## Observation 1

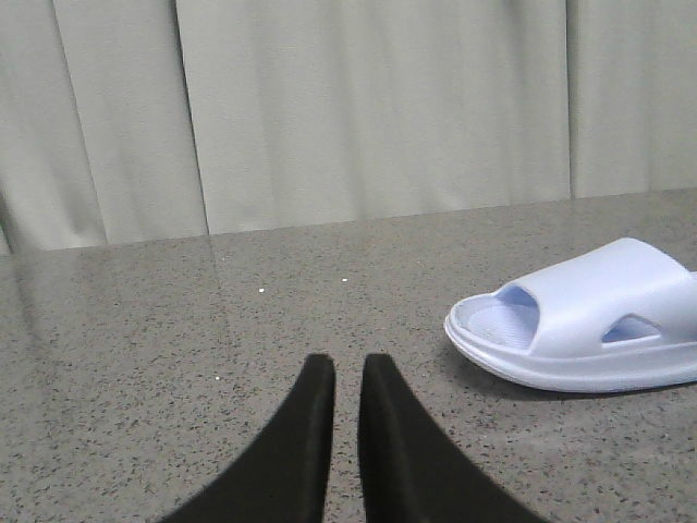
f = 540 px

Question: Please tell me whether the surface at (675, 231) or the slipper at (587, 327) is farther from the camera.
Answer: surface at (675, 231)

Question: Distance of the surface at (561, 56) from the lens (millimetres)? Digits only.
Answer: 597

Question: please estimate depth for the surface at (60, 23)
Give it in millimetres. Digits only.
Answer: 555

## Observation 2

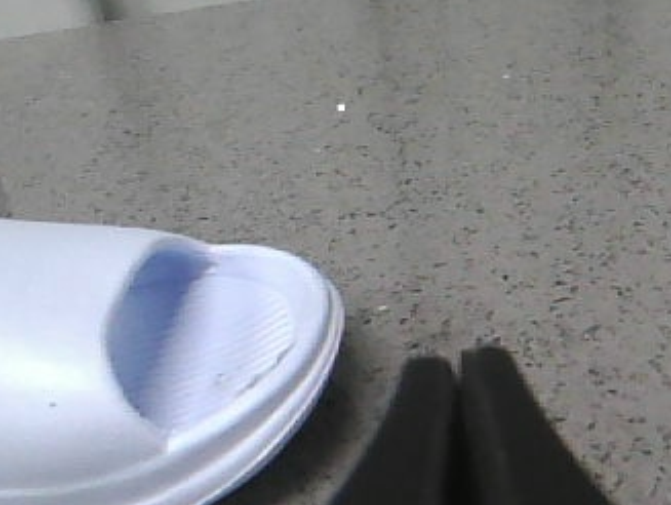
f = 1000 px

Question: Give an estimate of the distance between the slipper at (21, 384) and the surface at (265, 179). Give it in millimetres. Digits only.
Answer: 174

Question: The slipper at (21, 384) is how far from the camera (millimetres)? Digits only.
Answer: 229

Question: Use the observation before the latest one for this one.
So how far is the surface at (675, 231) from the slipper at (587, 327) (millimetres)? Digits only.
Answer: 293

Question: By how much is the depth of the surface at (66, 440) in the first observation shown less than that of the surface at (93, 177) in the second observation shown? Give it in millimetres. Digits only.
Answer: 135

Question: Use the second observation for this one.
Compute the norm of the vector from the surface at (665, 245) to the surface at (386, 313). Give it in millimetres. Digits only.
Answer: 85

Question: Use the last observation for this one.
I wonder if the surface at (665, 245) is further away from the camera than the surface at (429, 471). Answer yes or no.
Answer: Yes

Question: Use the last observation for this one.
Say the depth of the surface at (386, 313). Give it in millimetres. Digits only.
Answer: 291

